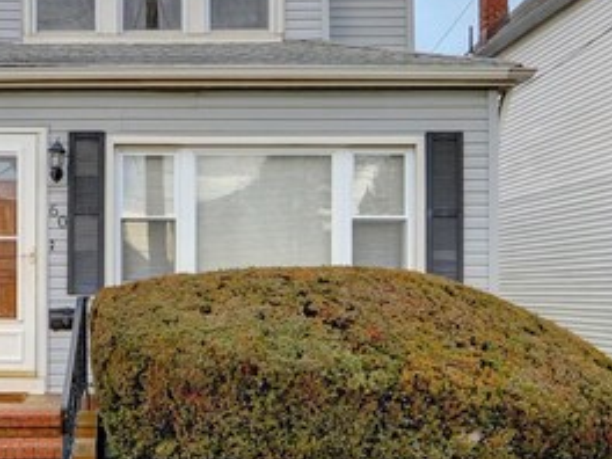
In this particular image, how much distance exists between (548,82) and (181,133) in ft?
31.7

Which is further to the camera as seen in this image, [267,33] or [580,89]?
[580,89]

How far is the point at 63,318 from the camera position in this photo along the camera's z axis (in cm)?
799

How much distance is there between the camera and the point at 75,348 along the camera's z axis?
609 cm

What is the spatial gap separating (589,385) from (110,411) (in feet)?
10.4

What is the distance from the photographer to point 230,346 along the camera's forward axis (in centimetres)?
615

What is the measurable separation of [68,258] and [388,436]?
3398 millimetres

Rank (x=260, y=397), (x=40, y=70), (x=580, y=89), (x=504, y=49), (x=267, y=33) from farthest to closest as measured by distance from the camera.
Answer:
(x=504, y=49)
(x=580, y=89)
(x=267, y=33)
(x=40, y=70)
(x=260, y=397)

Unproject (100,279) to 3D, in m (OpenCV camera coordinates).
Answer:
(-1.83, 0.46, 8.11)

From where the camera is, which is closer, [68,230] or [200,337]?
[200,337]

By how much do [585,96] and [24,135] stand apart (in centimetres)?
983

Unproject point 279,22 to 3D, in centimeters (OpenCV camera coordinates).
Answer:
(-27, -216, 948)

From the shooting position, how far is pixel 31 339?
26.7 feet

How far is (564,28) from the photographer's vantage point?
51.6 ft

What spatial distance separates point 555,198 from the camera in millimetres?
16133

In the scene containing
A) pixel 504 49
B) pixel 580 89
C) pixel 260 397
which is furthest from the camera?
pixel 504 49

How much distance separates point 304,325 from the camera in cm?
647

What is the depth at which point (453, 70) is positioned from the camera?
8.38 m

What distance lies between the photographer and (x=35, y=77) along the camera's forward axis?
7843 millimetres

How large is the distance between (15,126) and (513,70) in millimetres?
4522

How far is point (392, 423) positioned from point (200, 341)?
1319mm

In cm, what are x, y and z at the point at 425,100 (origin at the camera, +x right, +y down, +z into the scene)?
(107, -119, 861)
